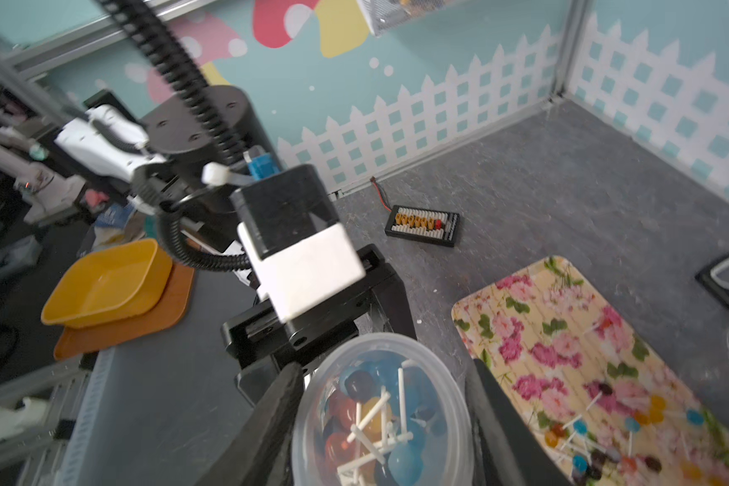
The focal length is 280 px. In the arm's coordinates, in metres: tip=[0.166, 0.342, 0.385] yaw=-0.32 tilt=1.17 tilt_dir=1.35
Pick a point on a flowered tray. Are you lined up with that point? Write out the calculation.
Flowered tray: at (547, 315)
Spot straight below the gripper: (379, 387)
Error right in the image ≈ 0.185 m
Error up in the image ≈ 0.163 m
Image right, in the arm's axes = (cos(yaw), sin(yaw)) = (cos(-0.32), sin(-0.32)) = (0.949, -0.315)
Image up, in the arm's axes = (-sin(yaw), cos(yaw)) = (0.315, 0.949)
Move = error right × image right + error up × image up = 0.185 × (0.949, -0.315) + 0.163 × (0.315, 0.949) = (0.227, 0.096) m
Target = tip + move = (0.166, 0.342) + (0.227, 0.096) = (0.393, 0.438) m
Distance to move = √(0.227² + 0.096²) = 0.246 m
Lined up (within 0.02 m)? 0.246 ≥ 0.02, so no
